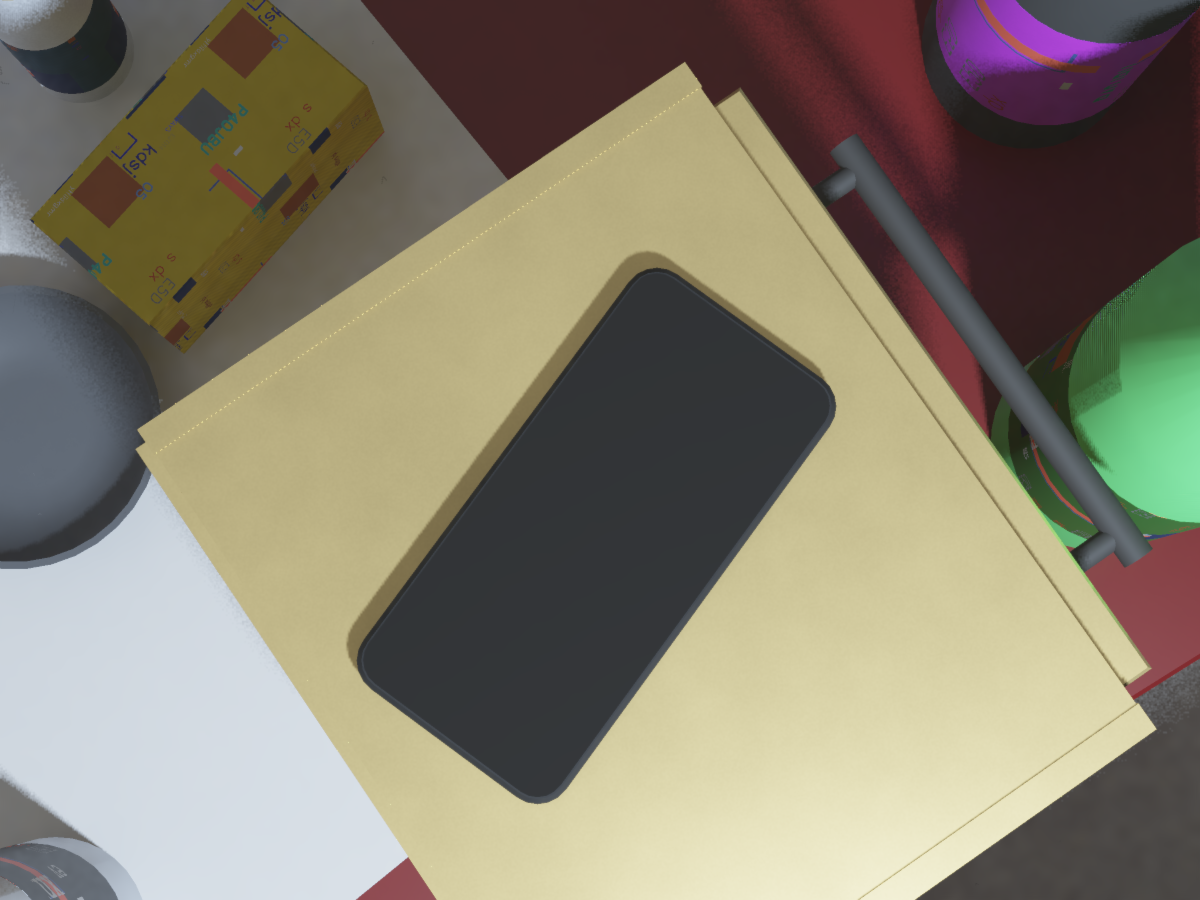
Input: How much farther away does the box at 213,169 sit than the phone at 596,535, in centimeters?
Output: 23.7 cm.
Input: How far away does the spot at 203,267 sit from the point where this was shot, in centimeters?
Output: 87.3 cm.
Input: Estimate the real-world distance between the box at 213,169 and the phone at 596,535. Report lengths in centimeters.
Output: 30.9 cm.
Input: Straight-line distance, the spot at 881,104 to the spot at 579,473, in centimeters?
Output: 37.2 cm.
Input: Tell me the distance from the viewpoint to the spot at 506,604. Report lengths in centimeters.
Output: 63.7 cm.
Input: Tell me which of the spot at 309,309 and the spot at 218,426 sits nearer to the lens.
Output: The spot at 218,426.
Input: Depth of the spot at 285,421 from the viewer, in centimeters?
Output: 65.0 cm.
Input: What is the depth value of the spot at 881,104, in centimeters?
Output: 95.6 cm.
